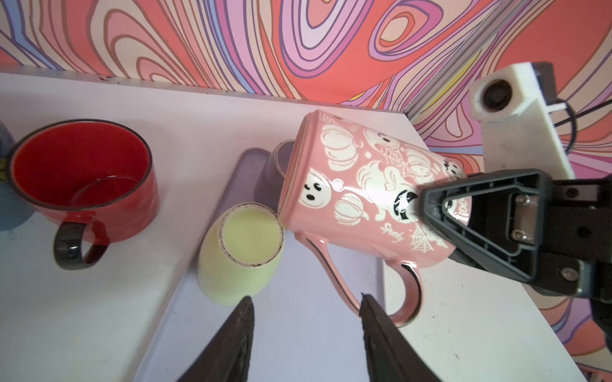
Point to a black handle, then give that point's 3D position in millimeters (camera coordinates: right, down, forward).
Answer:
[68,246], at (-176, 41, 156)

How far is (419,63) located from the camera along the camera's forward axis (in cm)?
58.8

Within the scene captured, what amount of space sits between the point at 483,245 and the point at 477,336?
0.364 m

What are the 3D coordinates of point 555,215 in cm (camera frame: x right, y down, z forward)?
(15.5, 1.6, 13.4)

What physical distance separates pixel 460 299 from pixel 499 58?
1.842 feet

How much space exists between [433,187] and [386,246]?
45mm

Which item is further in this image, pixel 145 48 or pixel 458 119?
pixel 458 119

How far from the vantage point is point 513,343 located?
0.395 m

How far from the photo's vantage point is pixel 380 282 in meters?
0.335

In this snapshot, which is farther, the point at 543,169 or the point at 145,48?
the point at 145,48

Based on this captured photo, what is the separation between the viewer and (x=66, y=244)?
0.156 m

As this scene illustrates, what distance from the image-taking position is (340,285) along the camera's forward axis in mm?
139

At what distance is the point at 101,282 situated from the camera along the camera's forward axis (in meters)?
0.210

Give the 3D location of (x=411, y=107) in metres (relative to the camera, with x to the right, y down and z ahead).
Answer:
(0.351, -0.256, 0.726)

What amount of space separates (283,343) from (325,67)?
0.496 m

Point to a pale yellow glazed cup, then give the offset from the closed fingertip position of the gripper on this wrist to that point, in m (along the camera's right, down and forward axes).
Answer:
(241, 251), offset (-0.053, -0.002, 0.081)

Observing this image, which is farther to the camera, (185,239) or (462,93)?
(462,93)

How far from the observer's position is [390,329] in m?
0.072

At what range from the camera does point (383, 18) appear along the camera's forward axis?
44.9 cm
